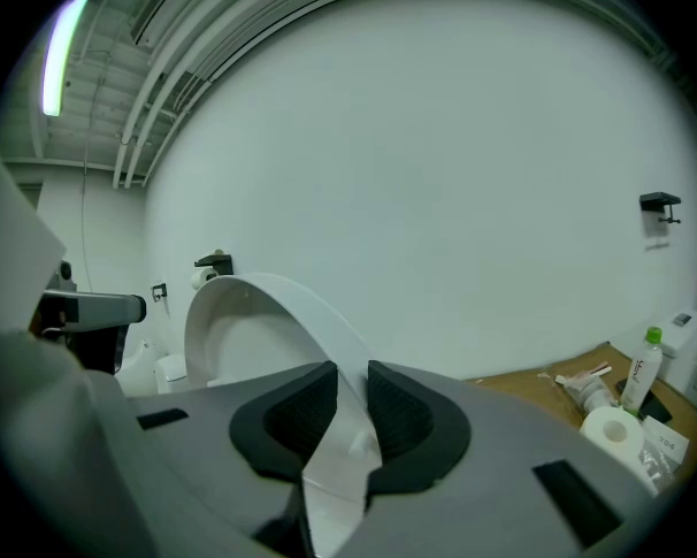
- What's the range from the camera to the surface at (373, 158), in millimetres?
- 388 mm
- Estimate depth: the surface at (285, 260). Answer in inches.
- 20.3 in
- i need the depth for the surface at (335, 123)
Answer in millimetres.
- 410 mm
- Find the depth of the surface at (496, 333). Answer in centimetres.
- 32.8 cm
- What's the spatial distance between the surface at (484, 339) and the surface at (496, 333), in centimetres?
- 3.3 cm
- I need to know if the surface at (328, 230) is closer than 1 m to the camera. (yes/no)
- yes
